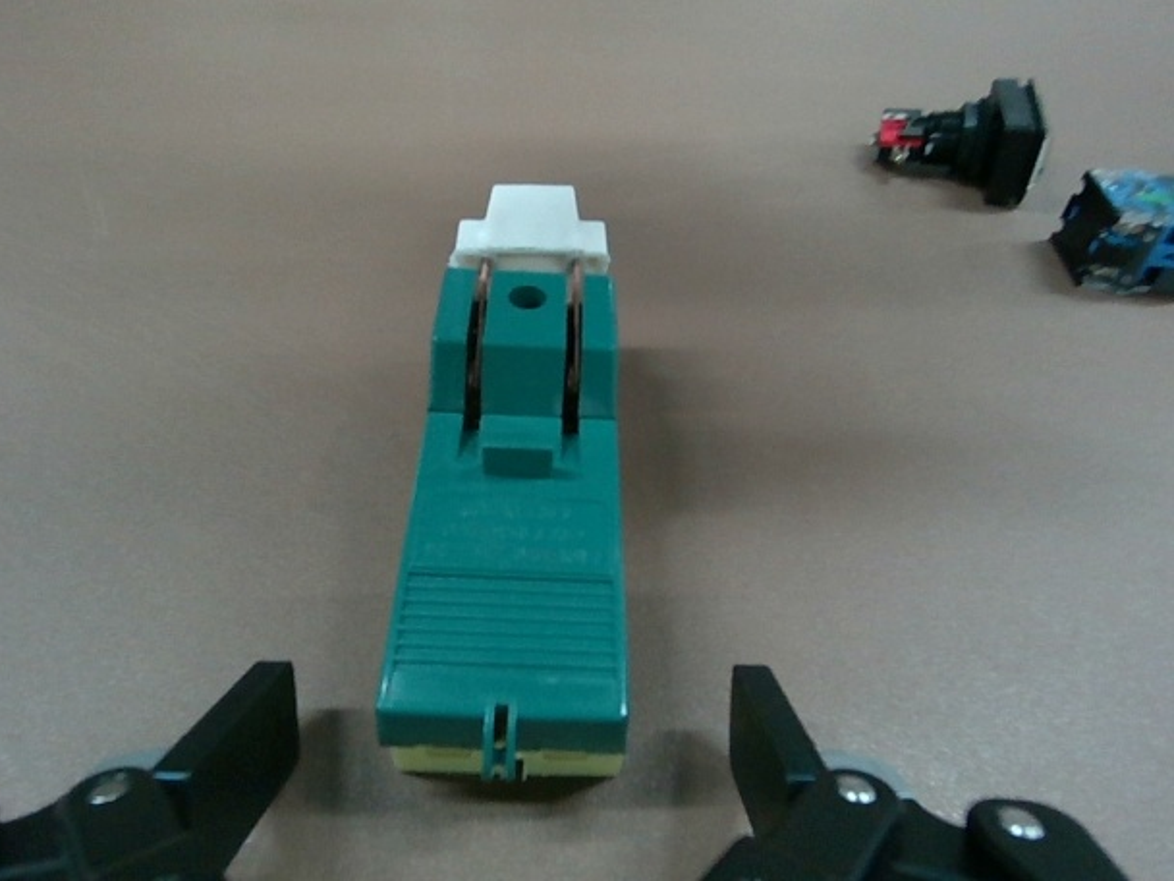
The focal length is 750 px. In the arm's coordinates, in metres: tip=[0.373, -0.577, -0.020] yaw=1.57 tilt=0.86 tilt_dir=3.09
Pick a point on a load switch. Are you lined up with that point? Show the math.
Load switch: pixel (510, 534)
Spot straight below the gripper: (515, 708)
Error right in the picture ≈ -0.002 m
Error up in the picture ≈ 0.019 m
Picture right, in the arm's axes = (cos(yaw), sin(yaw)) = (cos(1.57), sin(1.57)) = (0.001, 1.000)
Picture up, in the arm's axes = (-sin(yaw), cos(yaw)) = (-1.000, 0.001)
Move = error right · picture right + error up · picture up = -0.002 · (0.001, 1.000) + 0.019 · (-1.000, 0.001) = (-0.019, -0.002) m
Target = tip + move = (0.373, -0.577) + (-0.019, -0.002) = (0.354, -0.579) m
Length of the move = √((-0.019)² + (-0.002)²) = 0.019 m
Lined up (within 0.02 m)? 0.019 < 0.02, so yes
